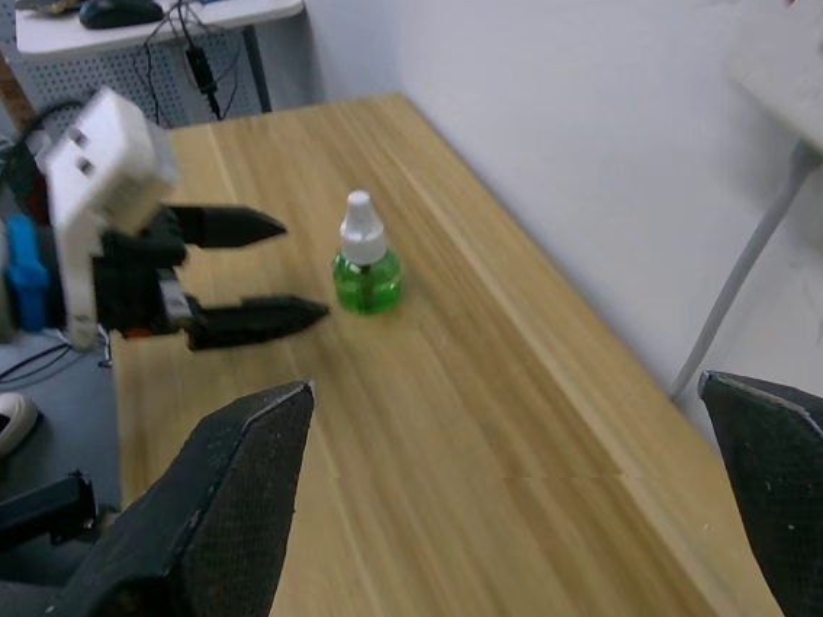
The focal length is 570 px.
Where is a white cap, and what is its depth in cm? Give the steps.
Location: (365, 244)
Edges: (360, 190), (365, 264)
Size in the image = sqrt((365 - 360)^2 + (264 - 190)^2) = 74 px
Actual size: about 4.4 cm
Depth = focal length * actual size / size in the image = 570 * 4.4 / 74 = 33.9 cm
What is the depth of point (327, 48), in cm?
85.0
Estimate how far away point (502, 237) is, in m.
0.431
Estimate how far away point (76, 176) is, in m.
0.242
